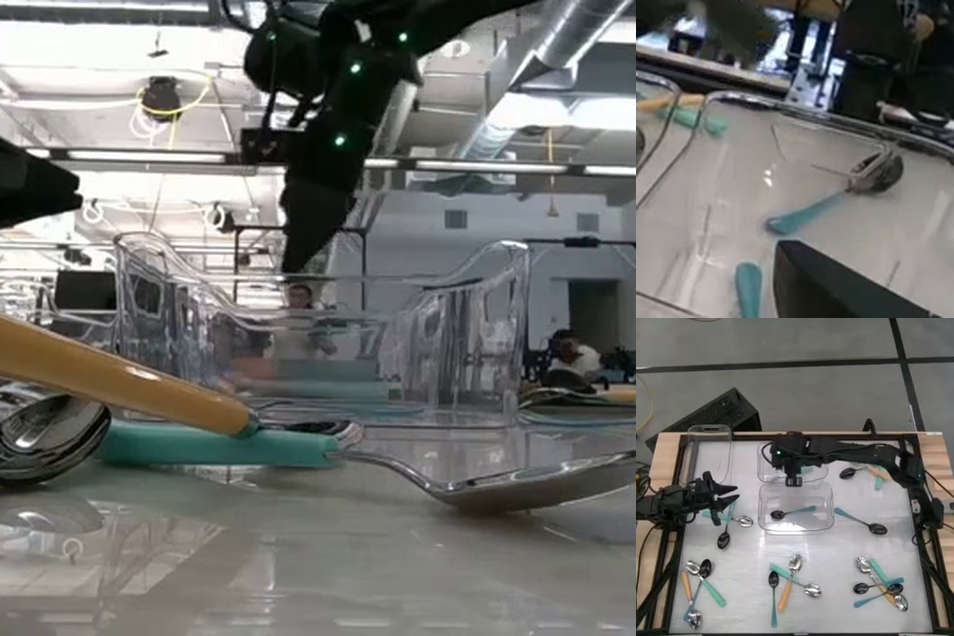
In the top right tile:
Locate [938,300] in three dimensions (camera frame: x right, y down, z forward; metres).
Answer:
(0.093, 0.096, 0.441)

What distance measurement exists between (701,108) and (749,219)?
22.9 cm

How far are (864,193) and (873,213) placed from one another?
37mm

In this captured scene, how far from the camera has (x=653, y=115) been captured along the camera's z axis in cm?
62.6

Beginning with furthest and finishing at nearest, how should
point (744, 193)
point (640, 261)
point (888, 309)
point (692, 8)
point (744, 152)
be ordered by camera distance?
1. point (744, 152)
2. point (744, 193)
3. point (640, 261)
4. point (692, 8)
5. point (888, 309)

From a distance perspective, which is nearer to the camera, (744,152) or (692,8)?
(692,8)

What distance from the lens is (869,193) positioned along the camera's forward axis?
0.587 m

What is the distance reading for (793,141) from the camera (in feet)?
2.163

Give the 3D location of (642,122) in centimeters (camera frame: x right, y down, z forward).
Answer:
(-15.7, -3.7, 60.4)

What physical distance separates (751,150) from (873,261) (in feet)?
0.634

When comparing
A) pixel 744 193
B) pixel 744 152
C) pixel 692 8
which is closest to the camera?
pixel 692 8

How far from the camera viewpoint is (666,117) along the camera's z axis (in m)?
0.625

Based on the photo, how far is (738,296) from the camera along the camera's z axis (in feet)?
1.235

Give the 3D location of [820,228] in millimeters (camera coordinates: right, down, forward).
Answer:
(17, 55, 494)

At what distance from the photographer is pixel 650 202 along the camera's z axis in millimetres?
457

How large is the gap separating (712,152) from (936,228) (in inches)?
8.16

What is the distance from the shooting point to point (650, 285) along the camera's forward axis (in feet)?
1.171

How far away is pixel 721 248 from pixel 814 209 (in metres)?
0.119

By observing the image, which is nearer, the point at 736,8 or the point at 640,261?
the point at 736,8

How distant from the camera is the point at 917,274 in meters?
0.468

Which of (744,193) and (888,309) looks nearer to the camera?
(888,309)

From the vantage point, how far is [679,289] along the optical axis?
0.365m

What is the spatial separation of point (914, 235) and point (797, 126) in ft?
0.741
